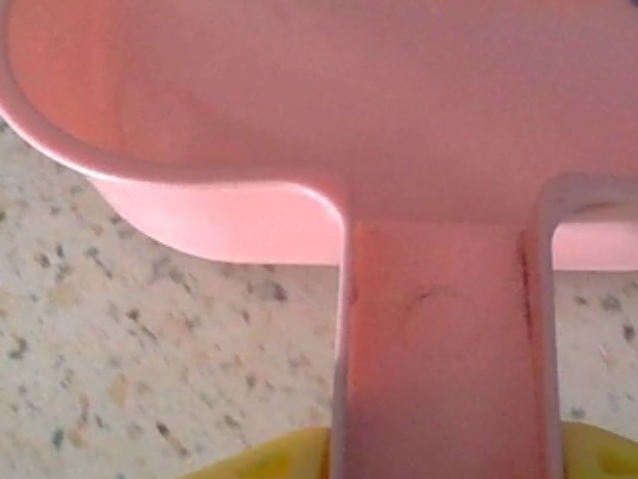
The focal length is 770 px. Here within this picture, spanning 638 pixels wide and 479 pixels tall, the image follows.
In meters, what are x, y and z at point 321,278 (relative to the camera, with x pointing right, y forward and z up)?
(0.001, 0.139, -0.007)

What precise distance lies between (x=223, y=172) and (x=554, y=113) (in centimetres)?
6.9

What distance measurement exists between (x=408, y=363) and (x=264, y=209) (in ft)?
0.095

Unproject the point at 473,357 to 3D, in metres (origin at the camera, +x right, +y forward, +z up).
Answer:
(0.018, 0.090, -0.014)

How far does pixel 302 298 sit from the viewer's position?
0.454ft

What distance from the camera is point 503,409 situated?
0.087 metres

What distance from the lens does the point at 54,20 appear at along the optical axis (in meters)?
0.131

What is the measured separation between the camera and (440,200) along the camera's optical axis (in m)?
0.135

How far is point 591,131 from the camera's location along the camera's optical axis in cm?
13.5

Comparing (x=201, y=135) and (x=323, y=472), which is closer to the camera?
(x=323, y=472)

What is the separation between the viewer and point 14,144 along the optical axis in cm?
15.5

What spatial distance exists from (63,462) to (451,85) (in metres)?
0.093

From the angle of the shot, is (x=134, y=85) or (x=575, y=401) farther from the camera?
(x=134, y=85)

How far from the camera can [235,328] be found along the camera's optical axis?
0.139m

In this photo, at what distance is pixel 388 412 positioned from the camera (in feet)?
0.288

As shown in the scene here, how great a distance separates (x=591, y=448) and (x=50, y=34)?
4.06 inches

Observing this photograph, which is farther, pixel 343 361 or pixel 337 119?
pixel 337 119
